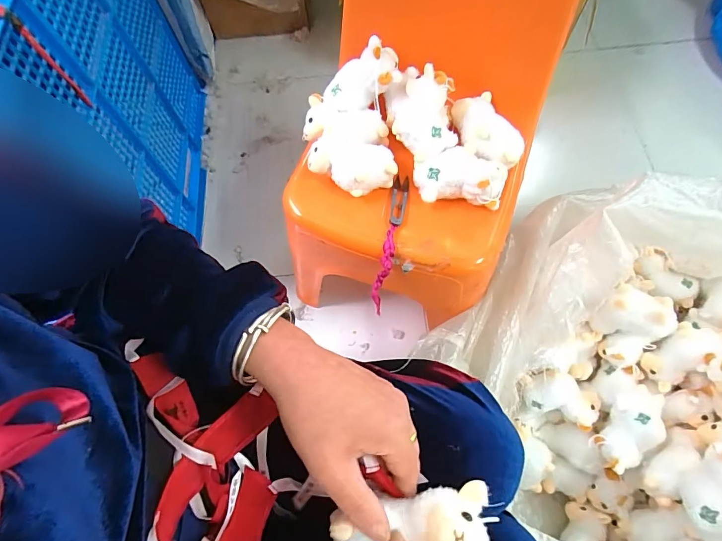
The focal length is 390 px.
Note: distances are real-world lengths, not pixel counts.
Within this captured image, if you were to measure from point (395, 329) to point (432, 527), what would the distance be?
568 mm

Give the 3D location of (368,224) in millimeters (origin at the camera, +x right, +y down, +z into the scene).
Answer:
(10, -64, 543)

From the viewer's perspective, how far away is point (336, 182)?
1.822 feet

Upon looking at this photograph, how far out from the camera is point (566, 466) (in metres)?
0.652

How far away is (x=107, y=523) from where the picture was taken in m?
0.249

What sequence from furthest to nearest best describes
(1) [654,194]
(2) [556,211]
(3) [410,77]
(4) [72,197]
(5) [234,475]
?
(2) [556,211]
(3) [410,77]
(1) [654,194]
(5) [234,475]
(4) [72,197]

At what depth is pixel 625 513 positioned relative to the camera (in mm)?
602

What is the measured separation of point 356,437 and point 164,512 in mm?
157

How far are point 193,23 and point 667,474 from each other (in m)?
1.186

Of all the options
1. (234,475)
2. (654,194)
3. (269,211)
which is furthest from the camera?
(269,211)

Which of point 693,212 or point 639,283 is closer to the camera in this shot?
point 693,212

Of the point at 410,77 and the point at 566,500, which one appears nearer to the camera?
the point at 410,77

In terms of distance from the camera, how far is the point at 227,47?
109.7cm

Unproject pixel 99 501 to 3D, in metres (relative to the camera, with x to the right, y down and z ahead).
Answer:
(-0.165, 0.146, 0.248)

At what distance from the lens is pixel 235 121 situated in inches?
40.91

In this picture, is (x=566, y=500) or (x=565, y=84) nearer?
(x=566, y=500)

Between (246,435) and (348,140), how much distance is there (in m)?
0.399

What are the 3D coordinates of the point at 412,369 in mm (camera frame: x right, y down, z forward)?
(52, 99, 395)

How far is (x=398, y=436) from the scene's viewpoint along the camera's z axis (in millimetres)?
261

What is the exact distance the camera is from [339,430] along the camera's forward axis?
25.1 cm

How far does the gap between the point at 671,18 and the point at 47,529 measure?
1616 mm

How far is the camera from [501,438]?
321mm

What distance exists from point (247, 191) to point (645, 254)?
0.851 m
